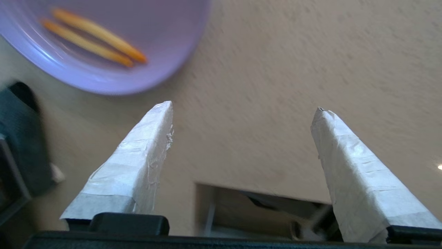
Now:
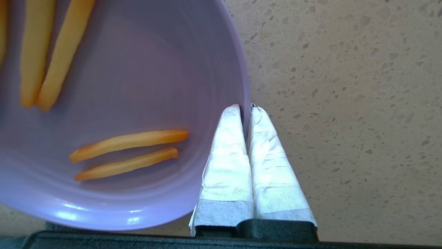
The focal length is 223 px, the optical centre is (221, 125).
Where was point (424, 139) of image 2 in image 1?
[279, 100]
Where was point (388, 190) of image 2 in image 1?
[256, 133]
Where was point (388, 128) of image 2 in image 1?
[260, 86]
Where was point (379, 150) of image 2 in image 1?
[253, 101]
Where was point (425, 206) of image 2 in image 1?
[275, 151]
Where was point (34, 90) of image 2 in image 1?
out of view
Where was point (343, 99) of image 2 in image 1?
[237, 57]
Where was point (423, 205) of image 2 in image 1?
[274, 150]
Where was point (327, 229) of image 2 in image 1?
[214, 156]
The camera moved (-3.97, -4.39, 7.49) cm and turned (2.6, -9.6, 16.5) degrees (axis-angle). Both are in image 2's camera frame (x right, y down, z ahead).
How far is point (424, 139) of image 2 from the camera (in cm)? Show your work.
In image 1: (279, 100)
Lens distortion: small
Corrected for the turn = (279, 100) rotated by (-2.6, 9.6, -16.5) degrees = (311, 87)
Parallax in x = 311 − 424 = -113 px
Pixels from centre = 311 − 221 = 90 px
Depth = (focal length × move right − pixels from centre × move ahead) ÷ parallax = (223 × (-3.97) − 90 × 7.49) ÷ (-113) = (-885.31 − 674.1) ÷ (-113) = -1559.41 ÷ (-113) = 13.8 cm
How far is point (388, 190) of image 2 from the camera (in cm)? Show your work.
In image 1: (256, 133)
Lens distortion: small
Corrected for the turn = (256, 133) rotated by (-2.6, 9.6, -16.5) degrees = (298, 127)
Parallax in x = 298 − 388 = -90 px
Pixels from centre = 298 − 221 = 77 px
Depth = (focal length × move right − pixels from centre × move ahead) ÷ parallax = (223 × (-3.97) − 77 × 7.49) ÷ (-90) = (-885.31 − 576.73) ÷ (-90) = -1462.04 ÷ (-90) = 16.2 cm
